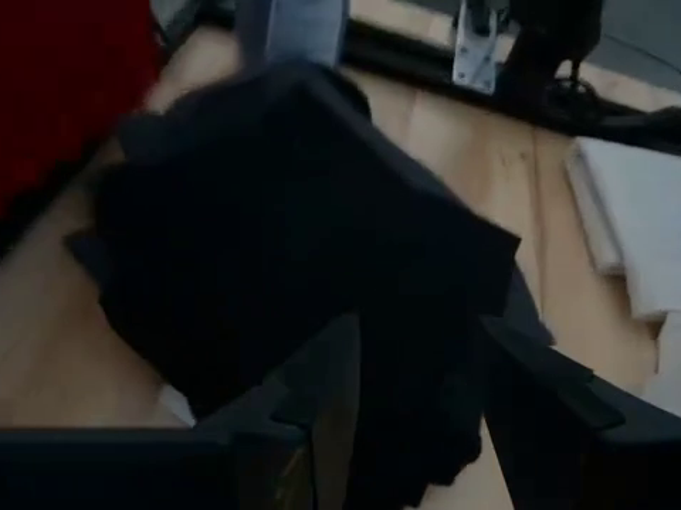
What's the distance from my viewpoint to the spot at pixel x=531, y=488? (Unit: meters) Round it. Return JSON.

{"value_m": 0.07}

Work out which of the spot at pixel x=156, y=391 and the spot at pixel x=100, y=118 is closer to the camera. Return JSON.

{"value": "spot at pixel x=156, y=391"}

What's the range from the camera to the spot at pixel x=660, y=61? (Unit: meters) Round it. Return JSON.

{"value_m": 2.62}

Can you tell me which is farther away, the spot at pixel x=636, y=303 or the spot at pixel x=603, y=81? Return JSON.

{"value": "spot at pixel x=603, y=81"}

